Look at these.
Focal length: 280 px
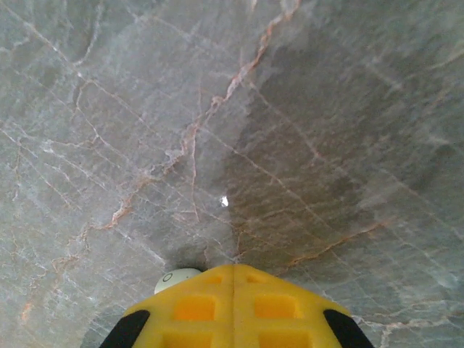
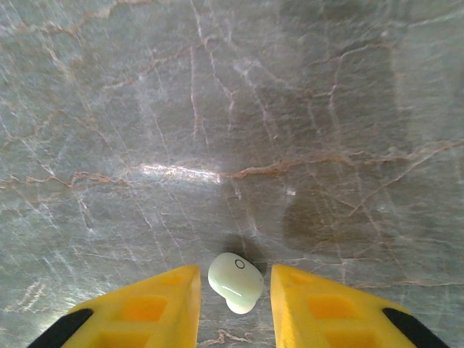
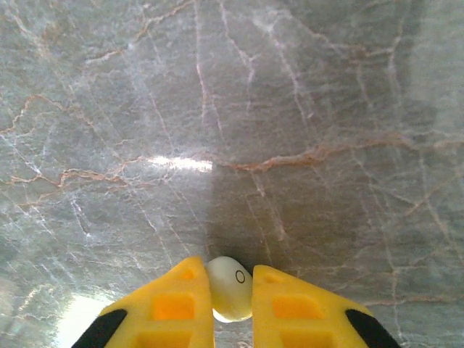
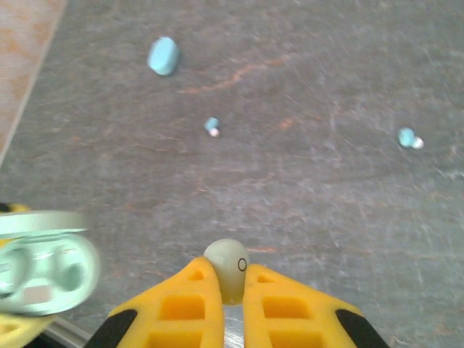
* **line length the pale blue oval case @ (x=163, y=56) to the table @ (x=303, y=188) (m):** 0.306
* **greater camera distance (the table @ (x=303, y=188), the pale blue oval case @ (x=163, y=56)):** pale blue oval case
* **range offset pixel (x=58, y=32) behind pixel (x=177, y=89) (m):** 0.137
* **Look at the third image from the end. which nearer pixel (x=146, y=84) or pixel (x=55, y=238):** pixel (x=146, y=84)
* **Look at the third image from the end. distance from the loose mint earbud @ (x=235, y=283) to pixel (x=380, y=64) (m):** 0.081
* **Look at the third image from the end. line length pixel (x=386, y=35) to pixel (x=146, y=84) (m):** 0.068
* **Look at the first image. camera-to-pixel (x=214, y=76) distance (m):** 0.061
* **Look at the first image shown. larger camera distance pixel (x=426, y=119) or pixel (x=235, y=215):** pixel (x=235, y=215)
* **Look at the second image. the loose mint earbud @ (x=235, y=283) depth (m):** 0.101
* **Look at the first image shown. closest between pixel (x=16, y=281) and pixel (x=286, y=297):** pixel (x=286, y=297)
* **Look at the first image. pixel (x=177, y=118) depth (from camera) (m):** 0.070
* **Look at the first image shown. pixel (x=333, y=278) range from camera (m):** 0.084
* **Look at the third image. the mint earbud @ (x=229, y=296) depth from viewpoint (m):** 0.083
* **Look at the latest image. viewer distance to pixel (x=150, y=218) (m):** 0.424
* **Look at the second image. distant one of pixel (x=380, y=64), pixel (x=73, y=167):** pixel (x=73, y=167)
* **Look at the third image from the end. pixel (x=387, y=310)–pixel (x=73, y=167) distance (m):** 0.118
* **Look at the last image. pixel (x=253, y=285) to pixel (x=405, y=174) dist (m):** 0.320
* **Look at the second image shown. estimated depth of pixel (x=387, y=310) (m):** 0.063
